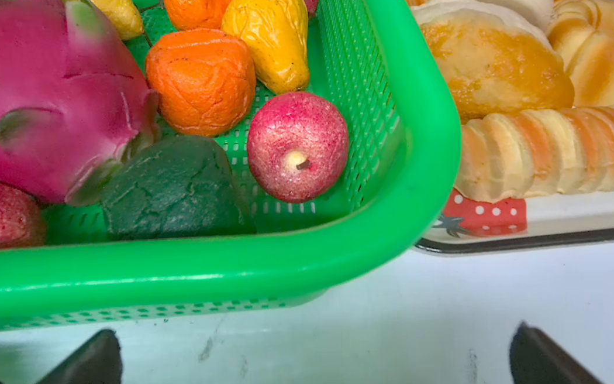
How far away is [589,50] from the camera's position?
0.257 meters

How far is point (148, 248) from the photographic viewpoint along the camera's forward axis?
0.112 metres

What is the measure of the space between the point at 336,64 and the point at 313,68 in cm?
4.0

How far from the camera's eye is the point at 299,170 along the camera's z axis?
0.200 m

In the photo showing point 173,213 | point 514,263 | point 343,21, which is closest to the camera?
point 173,213

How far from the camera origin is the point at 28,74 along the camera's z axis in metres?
0.172

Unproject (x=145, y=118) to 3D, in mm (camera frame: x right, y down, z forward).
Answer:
(-84, -37, 206)

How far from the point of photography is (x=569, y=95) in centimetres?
25.0

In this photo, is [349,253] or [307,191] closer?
[349,253]

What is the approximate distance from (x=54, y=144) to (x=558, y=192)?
0.266 meters

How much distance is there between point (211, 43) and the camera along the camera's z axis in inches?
9.32

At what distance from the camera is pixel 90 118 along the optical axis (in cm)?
18.1

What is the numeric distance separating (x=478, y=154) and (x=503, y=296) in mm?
71

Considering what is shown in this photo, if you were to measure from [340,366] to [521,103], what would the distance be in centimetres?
18.4

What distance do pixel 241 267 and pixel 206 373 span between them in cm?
9.6

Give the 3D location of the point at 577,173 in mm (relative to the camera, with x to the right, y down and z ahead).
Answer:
(153, -11, 219)

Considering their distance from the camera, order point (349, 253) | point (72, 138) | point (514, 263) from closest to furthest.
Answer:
point (349, 253) → point (72, 138) → point (514, 263)

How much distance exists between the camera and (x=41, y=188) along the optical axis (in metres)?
0.188

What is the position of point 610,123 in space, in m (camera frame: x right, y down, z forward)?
(0.180, -0.039, 0.225)

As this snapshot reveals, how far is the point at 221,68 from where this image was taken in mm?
230

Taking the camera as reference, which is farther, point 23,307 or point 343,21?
point 343,21

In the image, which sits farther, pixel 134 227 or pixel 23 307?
pixel 134 227
